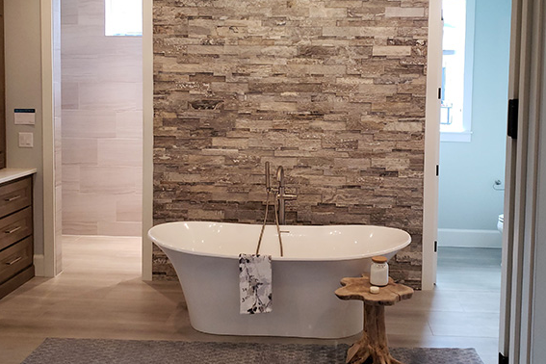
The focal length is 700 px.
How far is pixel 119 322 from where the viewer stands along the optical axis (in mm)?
4227

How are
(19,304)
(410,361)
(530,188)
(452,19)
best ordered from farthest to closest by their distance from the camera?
(452,19), (19,304), (410,361), (530,188)

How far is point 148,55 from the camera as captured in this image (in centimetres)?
501

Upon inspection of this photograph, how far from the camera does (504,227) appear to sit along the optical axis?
2.33 meters

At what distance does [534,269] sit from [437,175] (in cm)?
297

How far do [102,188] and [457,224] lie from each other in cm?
339

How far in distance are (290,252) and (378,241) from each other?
0.59m

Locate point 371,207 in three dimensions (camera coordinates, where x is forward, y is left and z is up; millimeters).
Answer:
(5030, -707, -184)

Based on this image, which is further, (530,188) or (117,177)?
(117,177)

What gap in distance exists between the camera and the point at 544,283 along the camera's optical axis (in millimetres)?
2046

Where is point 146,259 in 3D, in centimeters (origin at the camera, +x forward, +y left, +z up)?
(516, 93, -57)

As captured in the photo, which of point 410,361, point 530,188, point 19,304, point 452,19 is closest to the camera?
point 530,188

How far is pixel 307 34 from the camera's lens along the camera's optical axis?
4911mm

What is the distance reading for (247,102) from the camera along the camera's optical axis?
16.4 ft

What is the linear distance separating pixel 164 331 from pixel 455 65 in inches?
151

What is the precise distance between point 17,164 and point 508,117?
3907 millimetres

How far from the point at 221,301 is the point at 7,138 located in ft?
7.36

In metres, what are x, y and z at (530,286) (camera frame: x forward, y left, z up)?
(2.08, -0.76, -0.31)

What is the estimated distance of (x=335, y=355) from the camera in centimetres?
372

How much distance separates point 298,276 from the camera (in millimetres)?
3860

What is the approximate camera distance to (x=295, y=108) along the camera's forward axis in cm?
498

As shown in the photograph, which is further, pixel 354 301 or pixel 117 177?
pixel 117 177

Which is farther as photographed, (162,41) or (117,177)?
(117,177)
